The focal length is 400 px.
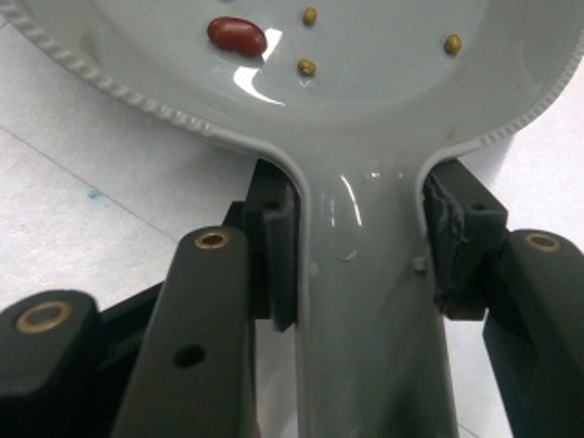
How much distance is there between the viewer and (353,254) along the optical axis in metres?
0.079

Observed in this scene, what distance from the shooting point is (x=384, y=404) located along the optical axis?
6.7cm

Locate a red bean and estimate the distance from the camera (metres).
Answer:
[238,35], 0.102 metres

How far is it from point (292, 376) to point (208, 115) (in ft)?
0.224

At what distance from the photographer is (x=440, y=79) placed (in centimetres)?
11.6

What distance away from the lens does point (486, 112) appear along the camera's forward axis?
3.89 inches

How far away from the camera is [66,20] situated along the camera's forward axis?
0.085 m

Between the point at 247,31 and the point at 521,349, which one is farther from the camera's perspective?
the point at 247,31

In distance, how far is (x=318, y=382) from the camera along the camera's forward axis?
0.071 metres

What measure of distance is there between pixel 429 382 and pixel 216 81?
0.085 meters

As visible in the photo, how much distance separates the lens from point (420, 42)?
0.118 metres

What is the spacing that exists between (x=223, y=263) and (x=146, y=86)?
0.044 metres

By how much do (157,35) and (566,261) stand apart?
0.103 m

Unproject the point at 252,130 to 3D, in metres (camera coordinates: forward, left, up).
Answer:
(0.096, 0.009, 0.021)

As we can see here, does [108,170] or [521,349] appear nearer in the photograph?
[521,349]

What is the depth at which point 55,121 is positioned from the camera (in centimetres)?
10.5

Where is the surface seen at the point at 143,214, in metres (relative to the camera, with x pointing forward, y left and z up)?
(0.105, 0.038, 0.001)
